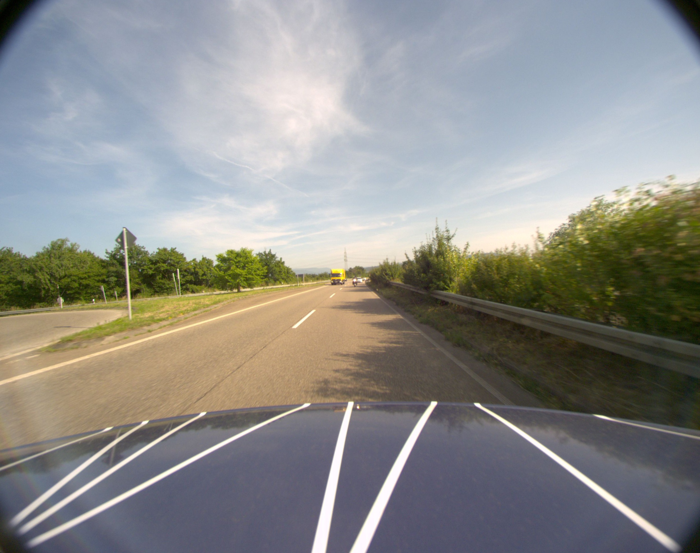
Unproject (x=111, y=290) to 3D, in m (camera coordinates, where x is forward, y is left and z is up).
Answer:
(38.50, 37.56, -1.73)

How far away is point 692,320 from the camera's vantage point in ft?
6.74

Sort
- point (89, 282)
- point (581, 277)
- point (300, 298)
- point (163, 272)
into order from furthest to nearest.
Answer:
1. point (163, 272)
2. point (89, 282)
3. point (300, 298)
4. point (581, 277)

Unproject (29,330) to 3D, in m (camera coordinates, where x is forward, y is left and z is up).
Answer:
(11.90, 15.60, -2.49)

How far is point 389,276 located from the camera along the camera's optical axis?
951 inches

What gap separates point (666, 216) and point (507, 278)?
9.98ft

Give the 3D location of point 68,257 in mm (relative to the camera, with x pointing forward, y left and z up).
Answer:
(33160, 38137, 2897)

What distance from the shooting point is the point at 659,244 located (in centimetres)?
257

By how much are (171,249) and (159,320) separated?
37061 millimetres

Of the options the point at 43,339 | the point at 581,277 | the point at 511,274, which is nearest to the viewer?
the point at 581,277

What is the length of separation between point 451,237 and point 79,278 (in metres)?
46.6

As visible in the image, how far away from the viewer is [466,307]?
6750mm

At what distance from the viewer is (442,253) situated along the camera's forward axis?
10.0 metres

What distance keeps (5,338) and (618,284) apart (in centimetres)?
1867

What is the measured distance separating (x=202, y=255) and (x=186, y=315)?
41037mm

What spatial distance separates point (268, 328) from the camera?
8.37 m

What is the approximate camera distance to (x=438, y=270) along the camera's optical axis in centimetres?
931

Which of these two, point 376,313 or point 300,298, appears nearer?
point 376,313

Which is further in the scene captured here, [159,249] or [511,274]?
[159,249]

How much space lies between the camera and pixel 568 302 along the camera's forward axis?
12.8ft

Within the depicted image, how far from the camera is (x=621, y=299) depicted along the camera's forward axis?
315 centimetres

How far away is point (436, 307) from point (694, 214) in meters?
7.56

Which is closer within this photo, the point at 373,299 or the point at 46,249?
the point at 373,299
